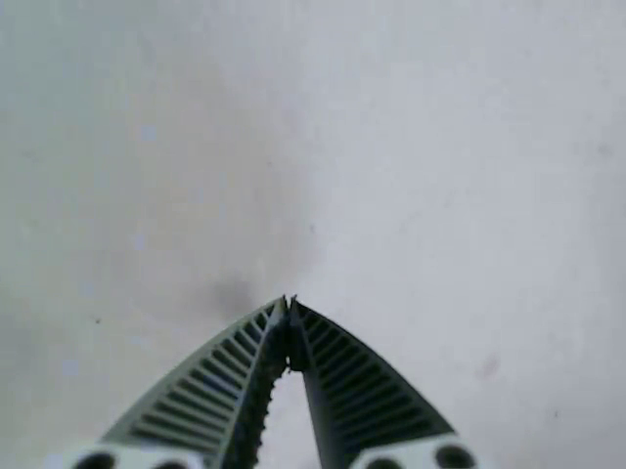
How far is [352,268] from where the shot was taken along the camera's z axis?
133 mm

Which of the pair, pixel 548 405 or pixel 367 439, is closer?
pixel 367 439

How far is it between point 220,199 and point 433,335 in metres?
0.077

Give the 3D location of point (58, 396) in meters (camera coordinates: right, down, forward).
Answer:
(-0.070, 0.048, 0.128)

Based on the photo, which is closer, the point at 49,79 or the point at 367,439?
the point at 367,439

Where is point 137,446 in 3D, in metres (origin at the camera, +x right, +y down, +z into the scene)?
(-0.029, 0.038, 0.079)

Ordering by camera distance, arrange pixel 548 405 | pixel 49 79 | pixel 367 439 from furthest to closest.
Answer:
pixel 548 405, pixel 49 79, pixel 367 439

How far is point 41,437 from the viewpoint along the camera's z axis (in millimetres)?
129

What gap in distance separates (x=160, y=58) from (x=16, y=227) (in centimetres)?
6.0

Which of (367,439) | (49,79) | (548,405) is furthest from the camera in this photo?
(548,405)

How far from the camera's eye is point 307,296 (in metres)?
0.132

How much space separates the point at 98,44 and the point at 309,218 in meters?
0.073

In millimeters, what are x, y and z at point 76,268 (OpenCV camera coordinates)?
(-63, 11, 124)

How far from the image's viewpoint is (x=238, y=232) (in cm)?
12.7

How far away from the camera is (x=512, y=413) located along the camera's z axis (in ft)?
0.469

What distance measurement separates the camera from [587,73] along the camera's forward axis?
0.435 feet

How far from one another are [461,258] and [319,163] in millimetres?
52

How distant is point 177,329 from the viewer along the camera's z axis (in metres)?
0.129

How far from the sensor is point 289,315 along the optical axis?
118 mm

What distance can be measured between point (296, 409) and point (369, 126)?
83 millimetres

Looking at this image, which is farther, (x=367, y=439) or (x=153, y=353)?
(x=153, y=353)

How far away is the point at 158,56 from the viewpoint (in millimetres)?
119
